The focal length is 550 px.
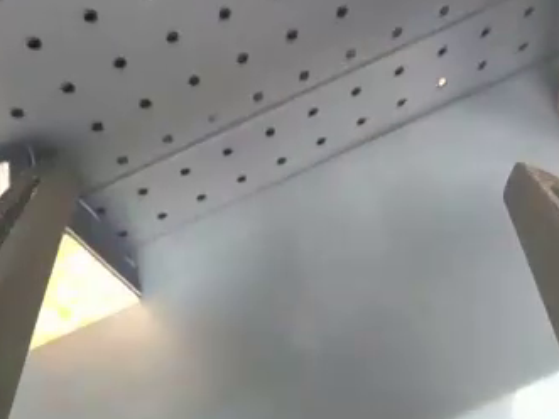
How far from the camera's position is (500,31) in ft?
0.99

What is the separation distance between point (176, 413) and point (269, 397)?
45mm

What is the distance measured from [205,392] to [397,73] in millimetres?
190

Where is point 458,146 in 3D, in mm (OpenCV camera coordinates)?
(99, -35, 315)

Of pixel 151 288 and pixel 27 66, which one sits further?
pixel 151 288

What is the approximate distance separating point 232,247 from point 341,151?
85 mm

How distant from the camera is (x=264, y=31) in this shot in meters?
0.25

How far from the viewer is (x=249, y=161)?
0.31m

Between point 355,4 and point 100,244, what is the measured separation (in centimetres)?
16.6

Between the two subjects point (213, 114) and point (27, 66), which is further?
point (213, 114)

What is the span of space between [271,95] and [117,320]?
0.14m

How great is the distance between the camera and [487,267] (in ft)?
0.90

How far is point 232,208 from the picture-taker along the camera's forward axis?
323mm

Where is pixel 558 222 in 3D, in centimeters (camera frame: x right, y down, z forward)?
(5.0, 0.2, 10.4)

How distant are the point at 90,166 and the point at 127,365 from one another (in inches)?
4.05

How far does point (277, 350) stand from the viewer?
27.1 centimetres

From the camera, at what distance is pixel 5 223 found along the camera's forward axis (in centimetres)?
9.5

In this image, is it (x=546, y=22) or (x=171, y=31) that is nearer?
(x=171, y=31)

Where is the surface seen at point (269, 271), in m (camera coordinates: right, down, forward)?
(-0.005, 0.032, 0.296)

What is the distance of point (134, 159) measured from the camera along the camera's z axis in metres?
0.28

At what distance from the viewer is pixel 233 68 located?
10.16 inches
